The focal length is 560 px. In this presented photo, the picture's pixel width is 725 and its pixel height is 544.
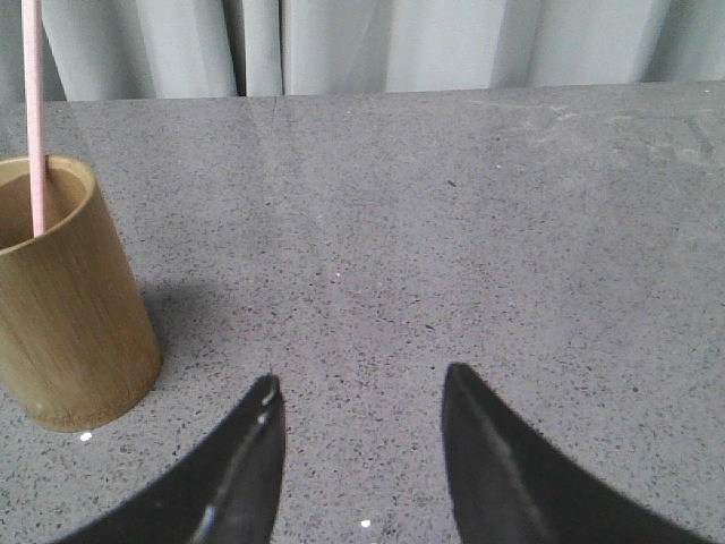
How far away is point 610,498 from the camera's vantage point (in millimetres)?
68

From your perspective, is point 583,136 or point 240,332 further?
point 583,136

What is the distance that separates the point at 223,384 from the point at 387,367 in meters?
0.099

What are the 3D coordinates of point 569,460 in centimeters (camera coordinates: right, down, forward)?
(2.9, 2.8, 7.9)

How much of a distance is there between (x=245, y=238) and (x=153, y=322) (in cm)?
10.0

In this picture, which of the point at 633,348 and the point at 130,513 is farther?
the point at 633,348

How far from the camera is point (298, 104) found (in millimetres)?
610

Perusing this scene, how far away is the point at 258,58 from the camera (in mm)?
603

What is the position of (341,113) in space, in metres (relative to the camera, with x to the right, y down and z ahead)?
(-0.019, -0.154, 0.594)

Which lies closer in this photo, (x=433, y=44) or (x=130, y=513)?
(x=130, y=513)

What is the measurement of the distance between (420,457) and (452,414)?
21.1cm

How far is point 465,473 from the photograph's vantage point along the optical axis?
9.5 centimetres

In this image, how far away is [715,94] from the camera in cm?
62.1

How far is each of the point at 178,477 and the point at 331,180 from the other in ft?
1.430

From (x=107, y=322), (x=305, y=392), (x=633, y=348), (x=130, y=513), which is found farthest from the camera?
(x=633, y=348)

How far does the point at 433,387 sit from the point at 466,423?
246 mm

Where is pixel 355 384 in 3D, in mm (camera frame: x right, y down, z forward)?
(-2, 75, 332)

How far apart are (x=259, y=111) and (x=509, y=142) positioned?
0.859ft

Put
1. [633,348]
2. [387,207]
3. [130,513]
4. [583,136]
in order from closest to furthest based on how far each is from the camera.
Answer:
[130,513]
[633,348]
[387,207]
[583,136]

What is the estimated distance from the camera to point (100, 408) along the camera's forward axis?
30.2 cm

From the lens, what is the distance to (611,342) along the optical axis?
35.6 cm

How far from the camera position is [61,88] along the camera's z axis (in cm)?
64.1

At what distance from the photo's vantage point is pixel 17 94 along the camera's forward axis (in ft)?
2.072
